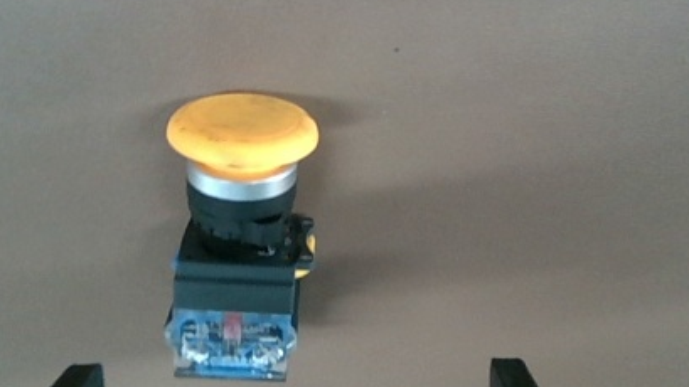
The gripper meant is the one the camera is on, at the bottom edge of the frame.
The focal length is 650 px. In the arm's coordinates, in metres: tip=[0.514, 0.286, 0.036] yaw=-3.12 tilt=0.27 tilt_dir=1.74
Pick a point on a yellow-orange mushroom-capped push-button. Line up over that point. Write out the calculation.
Yellow-orange mushroom-capped push-button: pixel (245, 258)
Going straight down, the gripper lands at: (302, 322)
Error right in the image ≈ -0.015 m
Error up in the image ≈ 0.021 m
Image right, in the arm's axes = (cos(yaw), sin(yaw)) = (cos(-3.12), sin(-3.12)) = (-1.000, -0.022)
Image up, in the arm's axes = (-sin(yaw), cos(yaw)) = (0.022, -1.000)
Move = error right * image right + error up * image up = -0.015 * (-1.000, -0.022) + 0.021 * (0.022, -1.000) = (0.015, -0.021) m
Target = tip + move = (0.514, 0.286) + (0.015, -0.021) = (0.529, 0.265) m
Length of the move = sqrt(0.015^2 + (-0.021)^2) = 0.026 m
Lined up to begin with (within 0.02 m)? 0.026 >= 0.02, so no
